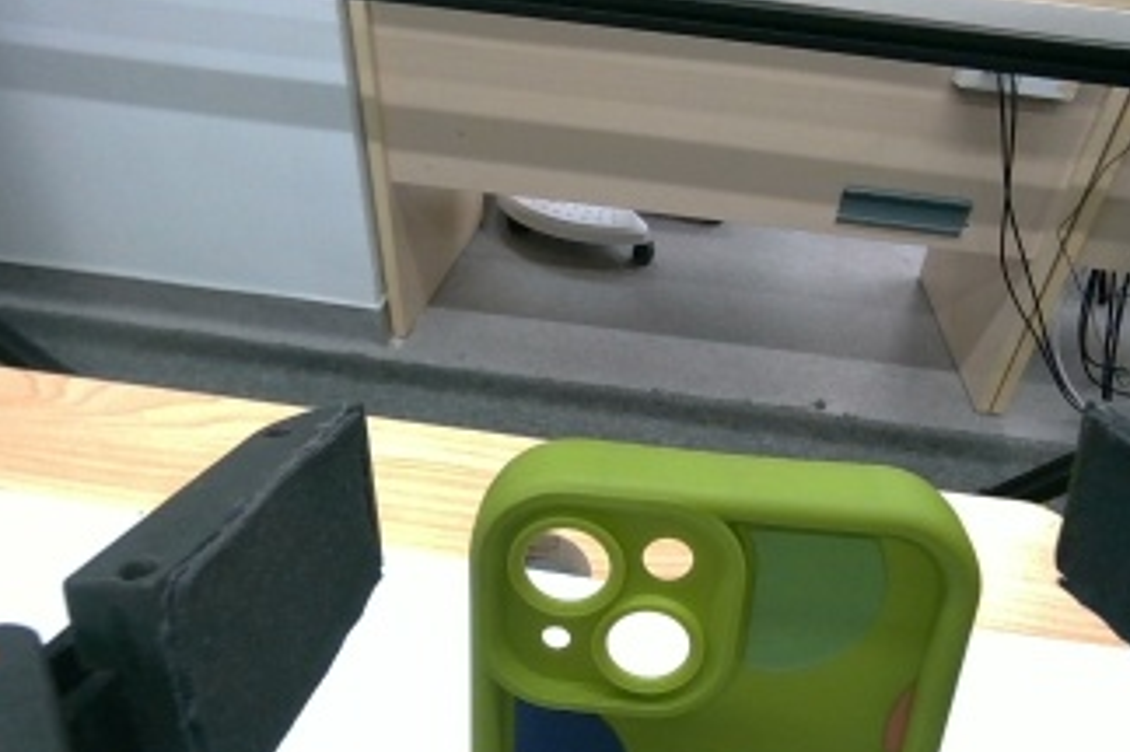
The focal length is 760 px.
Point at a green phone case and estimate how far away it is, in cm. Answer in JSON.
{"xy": [725, 638], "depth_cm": 11.5}
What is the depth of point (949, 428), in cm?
146.3
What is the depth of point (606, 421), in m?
1.392
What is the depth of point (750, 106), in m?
1.197
